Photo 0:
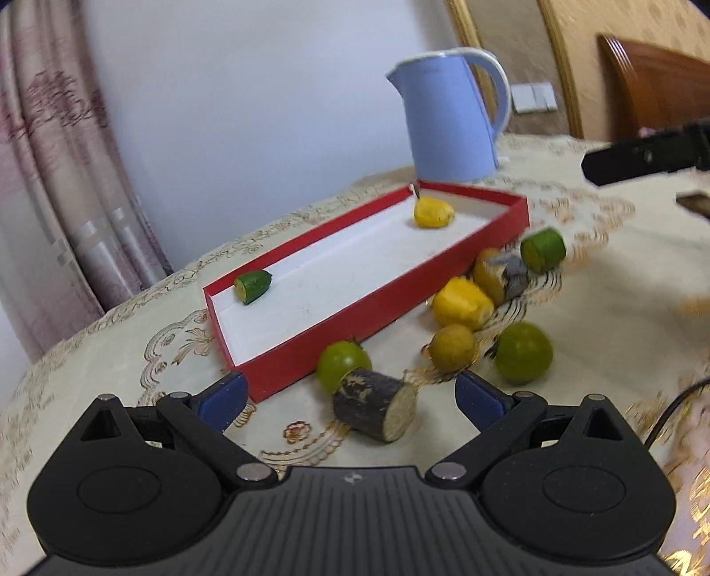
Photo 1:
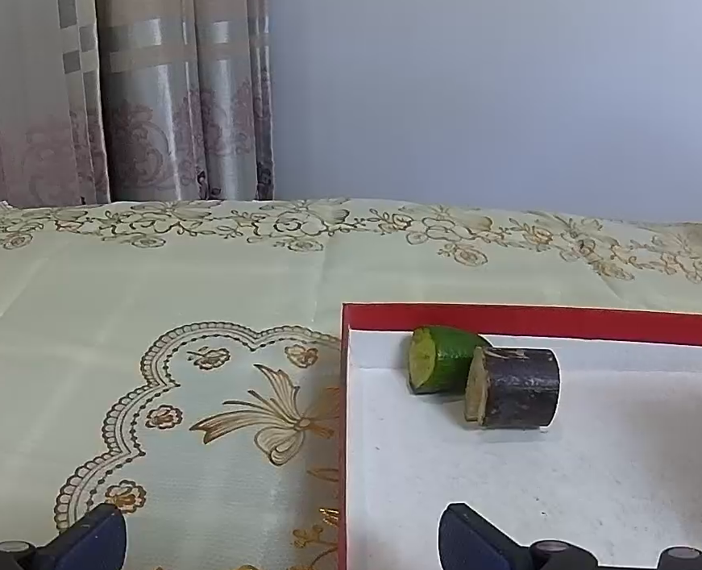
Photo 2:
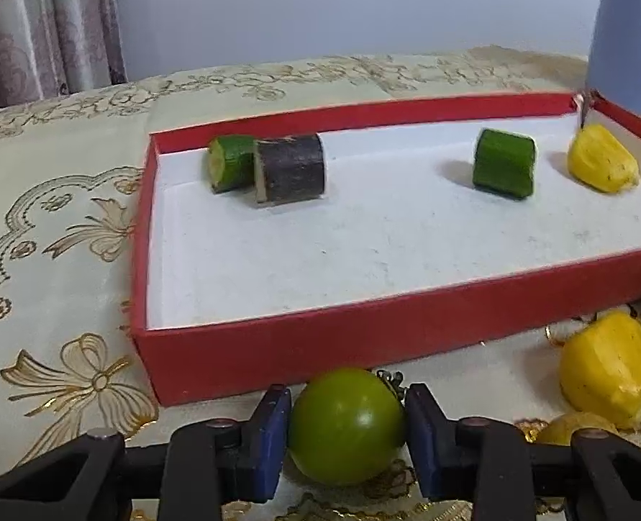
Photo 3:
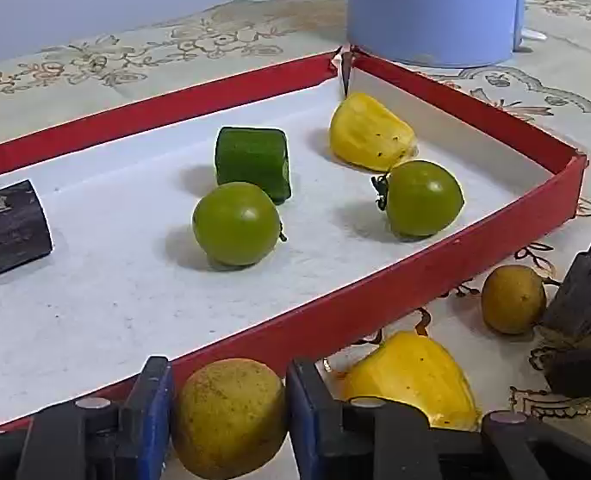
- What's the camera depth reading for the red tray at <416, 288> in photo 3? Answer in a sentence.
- Seen from the camera, the red tray at <416, 288> in photo 3 lies at a depth of 23.4 cm.
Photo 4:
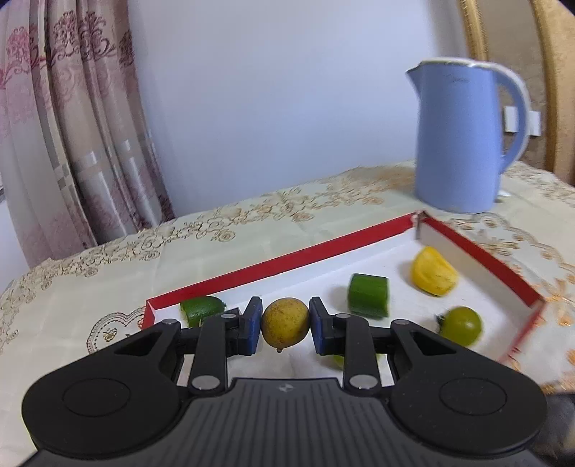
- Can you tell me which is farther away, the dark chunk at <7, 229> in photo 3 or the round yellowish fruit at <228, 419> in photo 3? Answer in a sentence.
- Out of the dark chunk at <7, 229> in photo 3 and the round yellowish fruit at <228, 419> in photo 3, the one further from the camera is the dark chunk.
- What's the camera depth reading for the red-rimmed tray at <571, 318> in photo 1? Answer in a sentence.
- The camera sees the red-rimmed tray at <571, 318> in photo 1 at a depth of 30.0 cm.
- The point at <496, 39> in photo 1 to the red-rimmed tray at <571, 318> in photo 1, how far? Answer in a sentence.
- The straight-line distance between the point at <496, 39> in photo 1 and the red-rimmed tray at <571, 318> in photo 1 is 85.9 cm.
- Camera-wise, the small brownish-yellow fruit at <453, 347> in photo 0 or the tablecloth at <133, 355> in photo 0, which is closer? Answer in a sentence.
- Between the small brownish-yellow fruit at <453, 347> in photo 0 and the tablecloth at <133, 355> in photo 0, the lens is nearest to the small brownish-yellow fruit.
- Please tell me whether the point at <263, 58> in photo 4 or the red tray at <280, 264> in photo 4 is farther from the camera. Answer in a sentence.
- Of the two, the point at <263, 58> in photo 4 and the red tray at <280, 264> in photo 4, the farther is the point at <263, 58> in photo 4.
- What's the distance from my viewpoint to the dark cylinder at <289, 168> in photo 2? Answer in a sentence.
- The dark cylinder at <289, 168> in photo 2 lies at roughly 26.8 cm from the camera.
